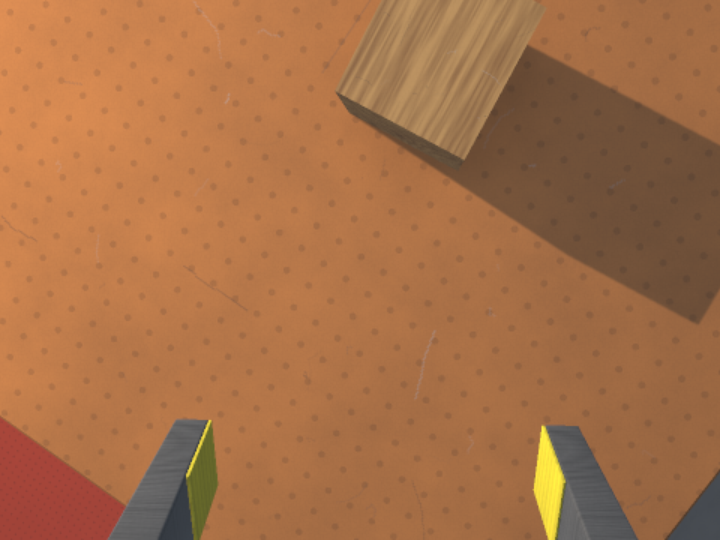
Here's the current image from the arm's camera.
Query: I'd like the distance from the camera to the block near column 437, row 69. In centimeters, please. Answer in a sentence.
Result: The estimated depth of the block near column 437, row 69 from the camera is 22.6 cm.
Query: How far away does point column 162, row 380 sit from the point where this was shot, in centimeters? Answer in a sentence.
Result: Measured from the camera, point column 162, row 380 is 29.0 cm away.
Query: In this photo, does point column 567, row 158 lie less than 41 cm from the point the shot was taken from?
Result: Yes
Query: Could you estimate how far point column 600, row 102 is from the camera, in centimeters? Answer in a sentence.
Result: In this image, the depth of point column 600, row 102 is roughly 26.4 cm.
Query: Is point column 657, row 380 less than 40 cm out from the lens?
Result: Yes
Query: point column 450, row 149 vs point column 119, row 530, which is further away
Answer in a sentence.
Result: From the camera's viewpoint, the farther of point column 450, row 149 and point column 119, row 530 is point column 450, row 149.
